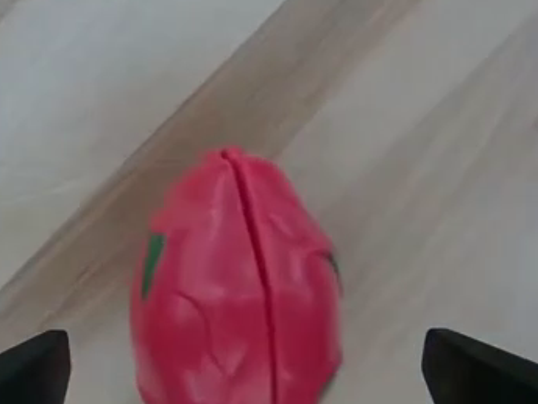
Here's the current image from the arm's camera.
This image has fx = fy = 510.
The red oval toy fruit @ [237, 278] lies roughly two centimetres from the fingertips.
